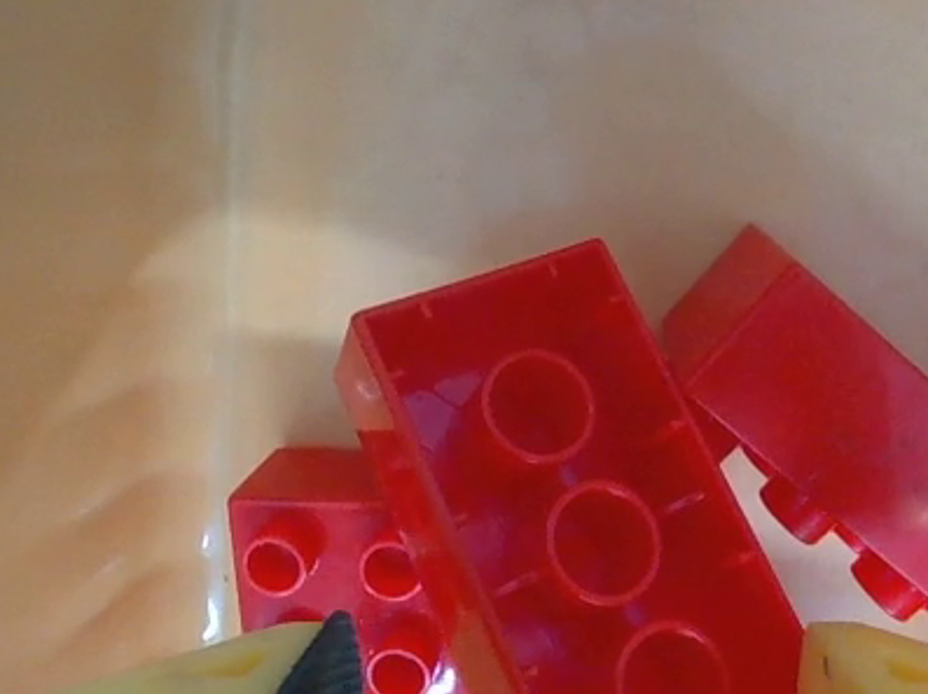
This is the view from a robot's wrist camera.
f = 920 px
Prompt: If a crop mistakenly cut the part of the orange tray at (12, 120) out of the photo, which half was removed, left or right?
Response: left

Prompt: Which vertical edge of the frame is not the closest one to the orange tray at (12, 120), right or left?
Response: right

